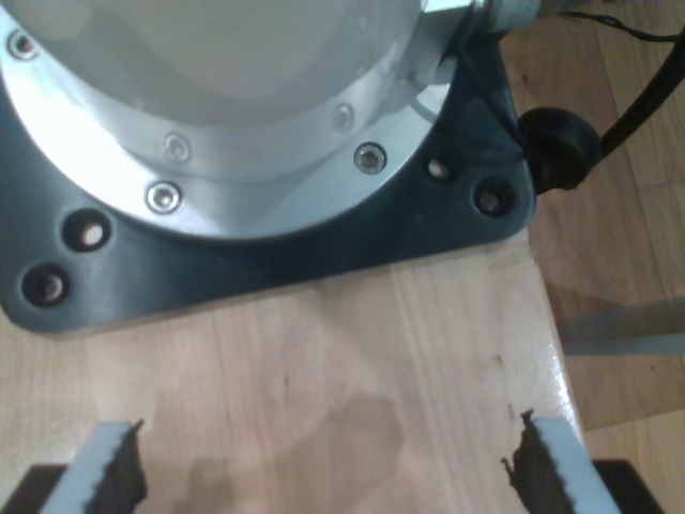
What's the 3D distance the surface at (152,240) to the surface at (249,130)?
Answer: The straight-line distance between the surface at (152,240) and the surface at (249,130) is 5.1 cm.
How much distance separates the camera from the surface at (301,270)?
Answer: Seen from the camera, the surface at (301,270) lies at a depth of 17.6 cm.
In this picture, how far from the camera is the orange-brown plank floor seen at (621,245)?
Answer: The distance from the camera to the orange-brown plank floor seen at (621,245) is 106.5 cm.
Compute the depth of the pale wooden bench seen at (354,365) in camera coordinates.
Answer: From the lens, the pale wooden bench seen at (354,365) is about 18.0 cm away.
How far is the pale wooden bench seen at (354,365) to the orange-brown plank floor seen at (621,245)?
Answer: Measured in 3D, the distance from the pale wooden bench seen at (354,365) to the orange-brown plank floor seen at (621,245) is 99.3 cm.
Next: the black mounting plate seen at (268,257) or the surface at (249,130), which is closer to the camera?
Answer: Of the black mounting plate seen at (268,257) and the surface at (249,130), the camera is closer to the surface at (249,130).
From the camera's point of view, is the surface at (32,256) more than 8 cm away?
Answer: Yes.
Give the depth of the surface at (152,240) relative to the camera.
Answer: The distance from the camera to the surface at (152,240) is 17.4 cm.
